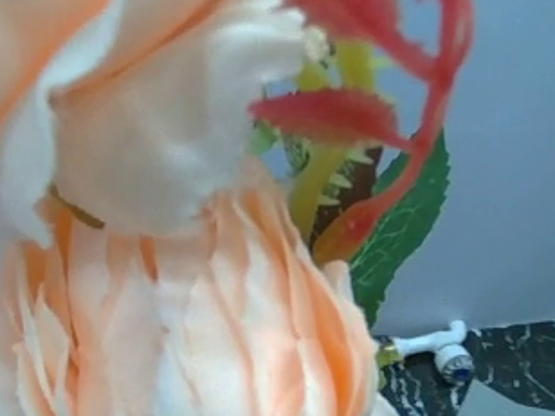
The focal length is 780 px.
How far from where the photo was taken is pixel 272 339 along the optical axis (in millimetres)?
79

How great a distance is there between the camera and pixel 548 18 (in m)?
0.75

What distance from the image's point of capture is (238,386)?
76 millimetres

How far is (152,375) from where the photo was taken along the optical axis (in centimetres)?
7.7

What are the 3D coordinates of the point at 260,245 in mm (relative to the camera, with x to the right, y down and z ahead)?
(-2, 4, 85)

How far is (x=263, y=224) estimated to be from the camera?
86 millimetres

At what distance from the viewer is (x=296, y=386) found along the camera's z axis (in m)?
0.08

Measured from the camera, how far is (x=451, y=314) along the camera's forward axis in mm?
944

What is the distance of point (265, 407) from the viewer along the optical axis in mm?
75

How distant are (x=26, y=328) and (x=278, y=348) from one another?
0.03 metres

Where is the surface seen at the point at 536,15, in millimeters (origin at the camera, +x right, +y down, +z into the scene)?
(237, -177, 743)

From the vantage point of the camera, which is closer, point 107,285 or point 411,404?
point 107,285

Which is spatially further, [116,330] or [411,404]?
[411,404]

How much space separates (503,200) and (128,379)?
820mm

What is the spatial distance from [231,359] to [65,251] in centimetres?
2.2

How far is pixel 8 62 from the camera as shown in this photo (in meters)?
0.07

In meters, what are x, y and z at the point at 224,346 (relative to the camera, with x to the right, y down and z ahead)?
(-0.005, 0.014, 0.078)

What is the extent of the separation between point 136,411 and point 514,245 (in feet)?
2.84

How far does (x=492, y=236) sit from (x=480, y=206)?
0.05m
